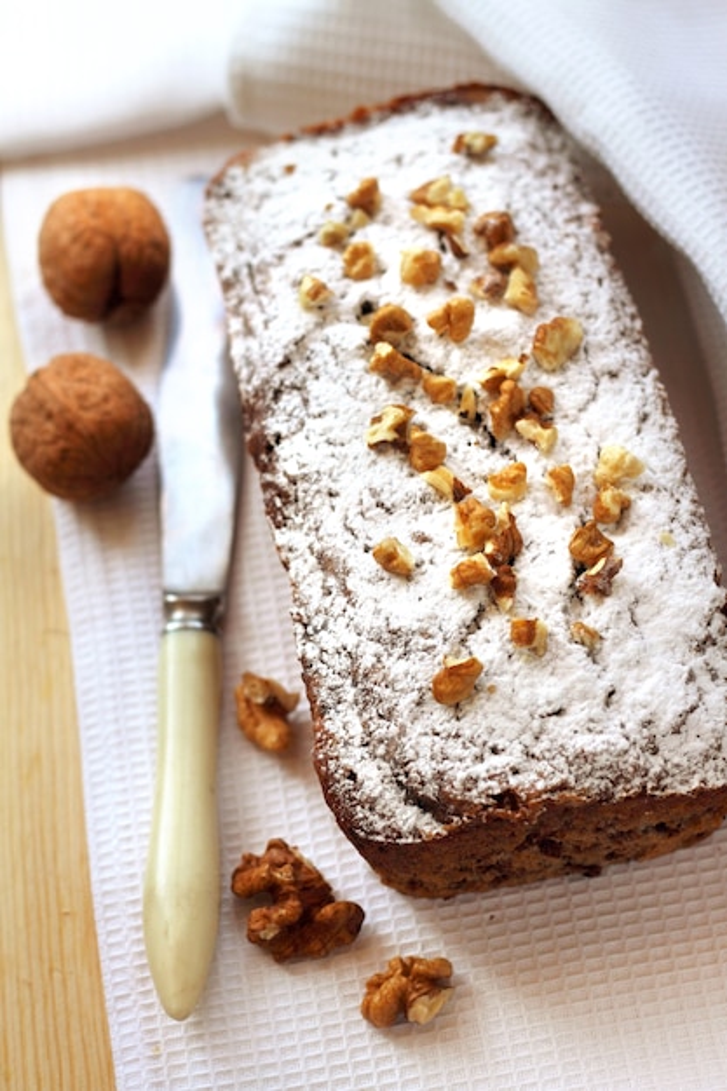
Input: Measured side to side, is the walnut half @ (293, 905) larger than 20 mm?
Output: yes
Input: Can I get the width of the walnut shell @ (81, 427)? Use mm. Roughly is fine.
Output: 36 mm
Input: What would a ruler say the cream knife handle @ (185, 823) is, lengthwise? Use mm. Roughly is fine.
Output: 93 mm
